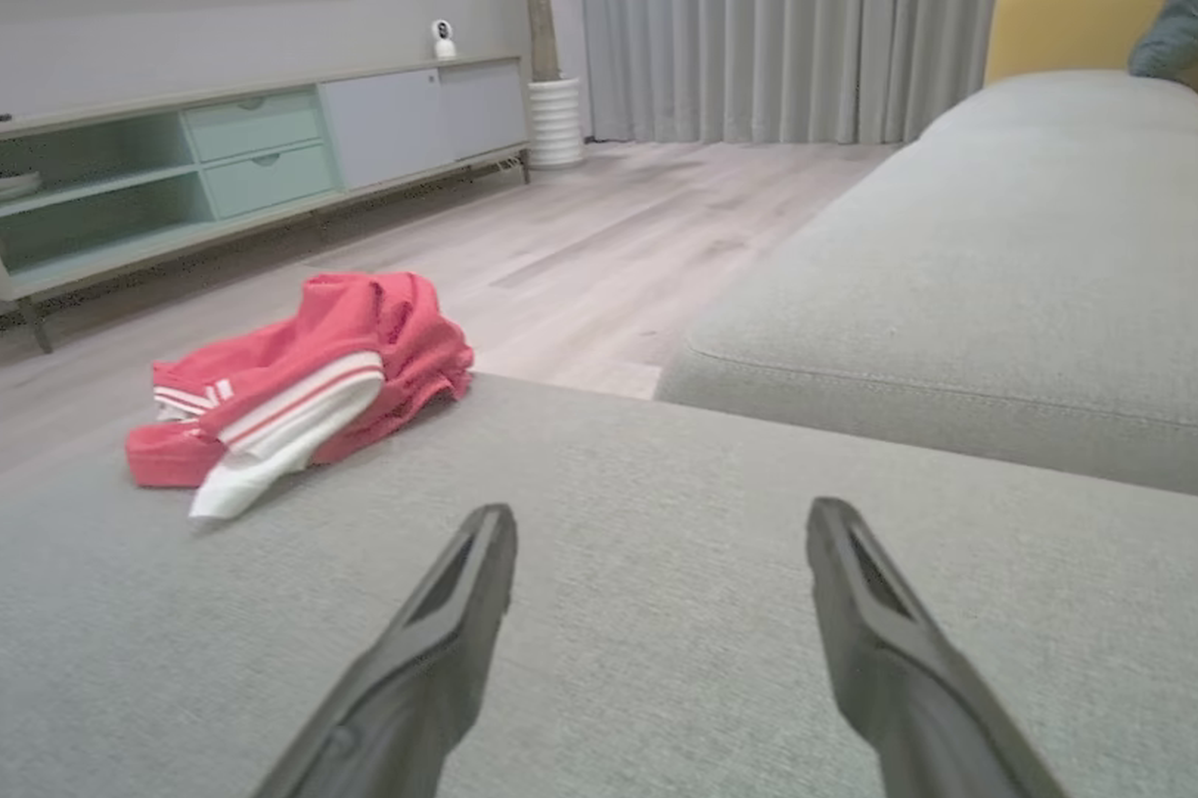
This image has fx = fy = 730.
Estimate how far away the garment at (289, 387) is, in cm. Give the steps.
Real size ≈ 18.6 cm
Opposite edges: (132, 471), (439, 309)
Size in the image = sqrt((439 - 132)^2 + (471 - 309)^2) = 347 px
Distance = focal length * real size / size in the image = 730 * 18.6 / 347 = 39.1 cm
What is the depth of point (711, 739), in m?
0.210
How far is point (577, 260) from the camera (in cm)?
206.4
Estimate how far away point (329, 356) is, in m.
0.393
